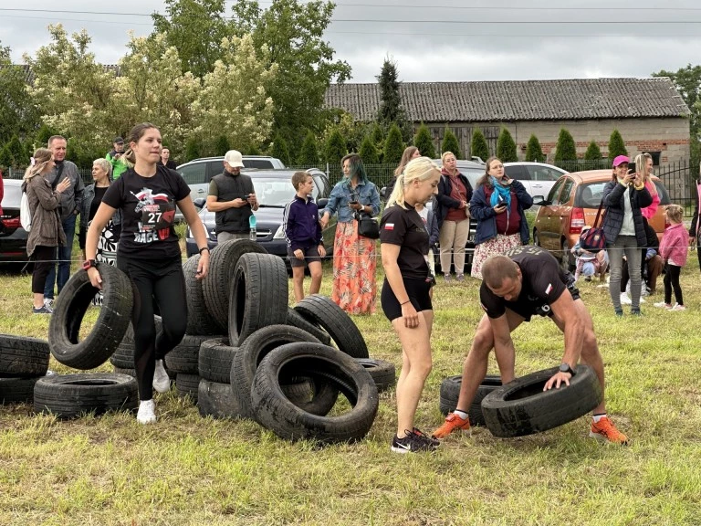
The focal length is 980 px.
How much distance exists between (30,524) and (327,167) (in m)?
25.3

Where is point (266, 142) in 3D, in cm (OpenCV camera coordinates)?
(-393, -569, 4609)

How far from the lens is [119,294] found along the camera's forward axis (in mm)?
6504

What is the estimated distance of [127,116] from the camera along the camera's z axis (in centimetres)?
3572

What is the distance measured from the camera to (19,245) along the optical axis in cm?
1614

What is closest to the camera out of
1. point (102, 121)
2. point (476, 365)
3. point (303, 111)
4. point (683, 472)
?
point (683, 472)

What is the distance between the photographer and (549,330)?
10.8 metres

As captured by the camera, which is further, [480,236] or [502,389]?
[480,236]

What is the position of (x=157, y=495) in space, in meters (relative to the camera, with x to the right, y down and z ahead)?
(-1.01, 1.21, 5.12)

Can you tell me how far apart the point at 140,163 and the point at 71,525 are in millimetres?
2836

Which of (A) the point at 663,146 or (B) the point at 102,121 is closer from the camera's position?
(B) the point at 102,121

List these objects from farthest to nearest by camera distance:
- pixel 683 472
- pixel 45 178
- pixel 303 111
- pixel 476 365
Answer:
pixel 303 111
pixel 45 178
pixel 476 365
pixel 683 472

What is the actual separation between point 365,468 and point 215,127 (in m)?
33.4

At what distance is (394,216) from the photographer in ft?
19.7

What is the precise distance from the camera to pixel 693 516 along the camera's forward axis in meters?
4.81

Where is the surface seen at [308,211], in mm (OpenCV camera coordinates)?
(-503, -611, 11594)

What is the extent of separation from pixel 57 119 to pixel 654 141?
33462 mm

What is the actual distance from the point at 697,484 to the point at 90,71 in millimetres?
35465

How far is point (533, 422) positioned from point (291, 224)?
6242 mm

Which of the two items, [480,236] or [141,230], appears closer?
[141,230]

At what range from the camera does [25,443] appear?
6.22 m

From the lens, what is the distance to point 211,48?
56000 mm

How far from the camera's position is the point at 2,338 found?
7.25 metres
